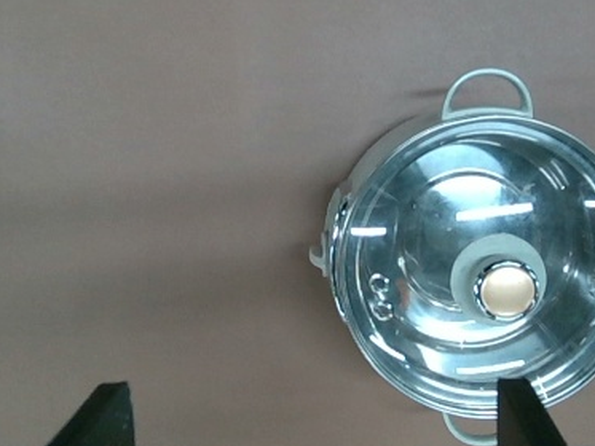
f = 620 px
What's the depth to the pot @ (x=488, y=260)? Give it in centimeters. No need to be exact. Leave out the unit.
43
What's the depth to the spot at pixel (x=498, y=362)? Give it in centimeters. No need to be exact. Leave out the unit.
52
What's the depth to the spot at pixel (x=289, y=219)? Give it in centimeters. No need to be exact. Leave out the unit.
61
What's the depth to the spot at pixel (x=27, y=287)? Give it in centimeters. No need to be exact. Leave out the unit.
65
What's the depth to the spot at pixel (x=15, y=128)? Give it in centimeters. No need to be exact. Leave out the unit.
62
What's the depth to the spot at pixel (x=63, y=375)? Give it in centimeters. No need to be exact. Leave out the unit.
66
